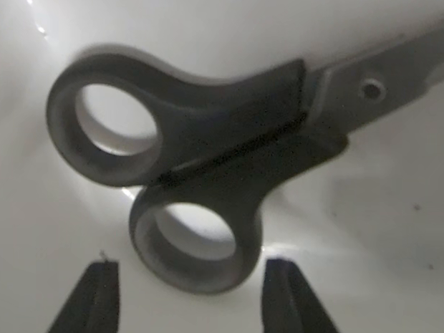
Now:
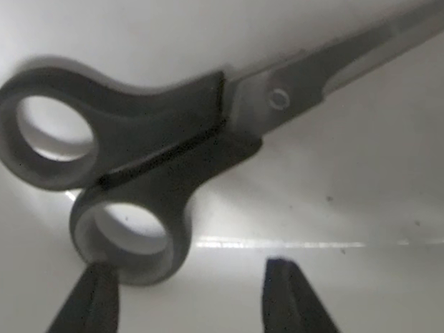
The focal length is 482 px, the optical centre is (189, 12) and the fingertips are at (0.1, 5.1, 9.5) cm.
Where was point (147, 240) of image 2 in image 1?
[212, 244]
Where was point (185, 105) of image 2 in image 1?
[260, 97]
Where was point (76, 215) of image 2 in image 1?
[136, 214]
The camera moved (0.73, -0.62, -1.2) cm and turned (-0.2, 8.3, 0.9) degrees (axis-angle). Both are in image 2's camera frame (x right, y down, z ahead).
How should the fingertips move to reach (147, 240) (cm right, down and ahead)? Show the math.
Same point in image 1: (212, 244)
Lens distortion: small
With the camera's turn undone = (212, 244) rotated by (0.2, -8.3, -0.9) degrees = (146, 243)
Disparity in y = 243 - 240 = 3 px, too small to triangulate
Depth ~ 14.0 cm
Right of the camera ~ -1.2 cm
Down from the camera ~ 6.2 cm
Offset = (right, down, depth) - fingertips = (-1.2, 6.2, 14.0) - (0.1, 5.1, 9.5) = (-1.3, 1.1, 4.5) cm
Would closing now pinch that exact spot? no
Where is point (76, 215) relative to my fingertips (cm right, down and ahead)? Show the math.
Same point in image 1: (136, 214)
Lens distortion: small
With the camera's turn undone = (136, 214) rotated by (0.2, -8.3, -0.9) degrees = (67, 219)
Disparity in x = 67 - 76 = -9 px, too small to triangulate
Depth ~ 13.4 cm
Right of the camera ~ -3.1 cm
Down from the camera ~ 5.2 cm
Offset = (right, down, depth) - fingertips = (-3.1, 5.2, 13.4) - (0.1, 5.1, 9.5) = (-3.2, 0.1, 3.9) cm
Would closing now pinch that exact spot? no
